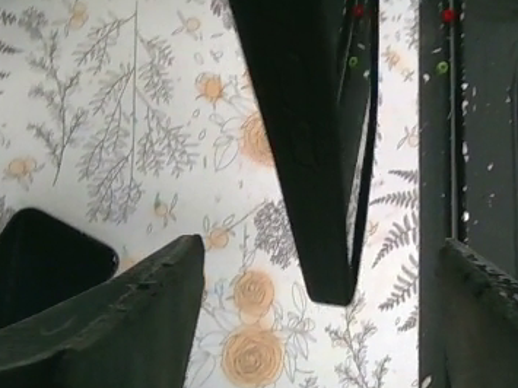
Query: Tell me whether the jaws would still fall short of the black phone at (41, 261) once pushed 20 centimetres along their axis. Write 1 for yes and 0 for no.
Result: 0
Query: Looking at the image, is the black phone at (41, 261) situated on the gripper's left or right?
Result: Left.
